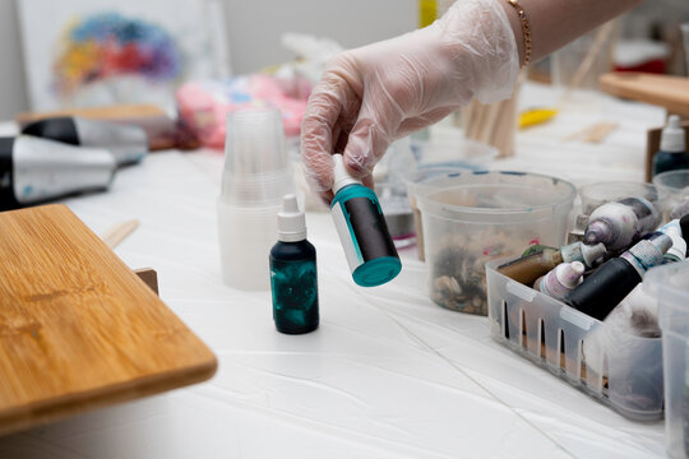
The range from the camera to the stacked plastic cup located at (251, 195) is 85.5 centimetres.
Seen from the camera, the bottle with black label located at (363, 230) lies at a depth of 71.3 centimetres.
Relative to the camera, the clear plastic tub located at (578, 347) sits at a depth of 69.7 centimetres.
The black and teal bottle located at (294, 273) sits 77.0 centimetres from the camera.
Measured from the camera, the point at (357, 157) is 78.6 centimetres away.
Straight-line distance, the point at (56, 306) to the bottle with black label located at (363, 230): 21.0 centimetres.
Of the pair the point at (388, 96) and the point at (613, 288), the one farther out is the point at (388, 96).
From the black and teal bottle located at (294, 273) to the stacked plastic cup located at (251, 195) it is 11.2 centimetres.
